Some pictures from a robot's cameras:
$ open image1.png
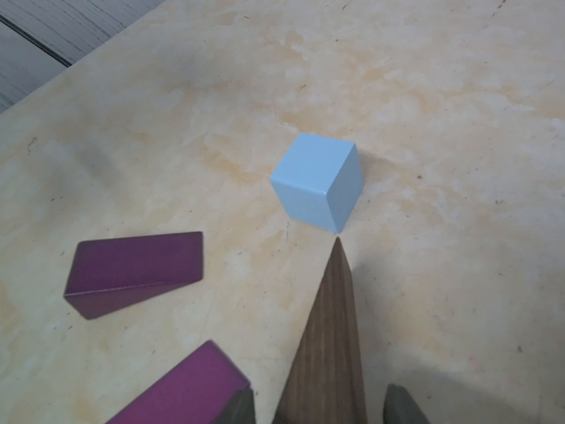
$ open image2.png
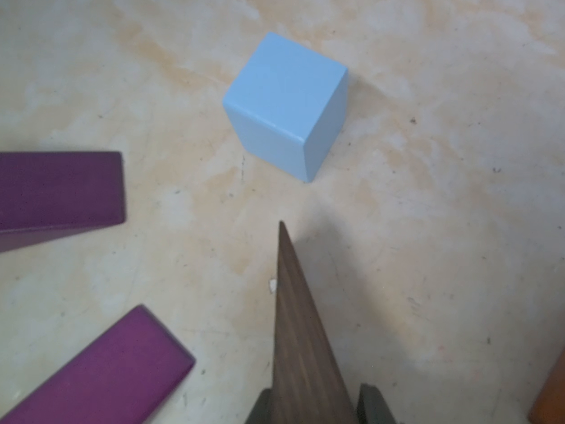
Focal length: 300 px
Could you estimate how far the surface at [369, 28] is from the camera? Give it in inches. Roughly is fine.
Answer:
about 5 in
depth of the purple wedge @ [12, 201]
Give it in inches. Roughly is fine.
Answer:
about 4 in
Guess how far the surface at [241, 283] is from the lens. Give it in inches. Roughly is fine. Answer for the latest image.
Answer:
about 4 in
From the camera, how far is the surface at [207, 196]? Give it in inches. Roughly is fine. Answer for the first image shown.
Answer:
about 7 in
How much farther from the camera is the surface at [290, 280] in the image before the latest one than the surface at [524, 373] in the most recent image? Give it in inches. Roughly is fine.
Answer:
2 in
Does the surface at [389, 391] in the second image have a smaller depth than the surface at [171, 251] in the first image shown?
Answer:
yep
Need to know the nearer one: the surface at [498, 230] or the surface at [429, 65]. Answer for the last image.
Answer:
the surface at [498, 230]
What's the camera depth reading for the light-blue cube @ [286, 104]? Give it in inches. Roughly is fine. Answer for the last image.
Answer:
about 4 in
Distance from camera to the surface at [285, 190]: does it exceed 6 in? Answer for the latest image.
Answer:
nope
